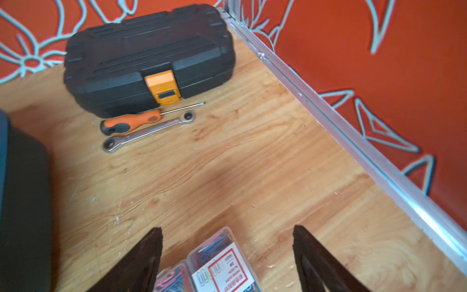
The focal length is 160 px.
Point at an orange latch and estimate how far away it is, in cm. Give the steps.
Location: (161, 83)
Edge pixels: (157, 73), (168, 104)
Apparent size = √((168 − 157)² + (104 − 73)²) = 33 px
True size ≈ 4.9 cm
Distance = focal length × true size / apparent size = 160 × 4.9 / 33 = 23.8 cm
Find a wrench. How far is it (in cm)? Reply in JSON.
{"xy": [112, 144], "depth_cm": 23.9}
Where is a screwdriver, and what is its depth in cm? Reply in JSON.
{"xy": [119, 125], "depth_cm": 23.6}
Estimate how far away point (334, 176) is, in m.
0.220
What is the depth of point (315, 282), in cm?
7.9
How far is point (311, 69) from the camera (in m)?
0.338
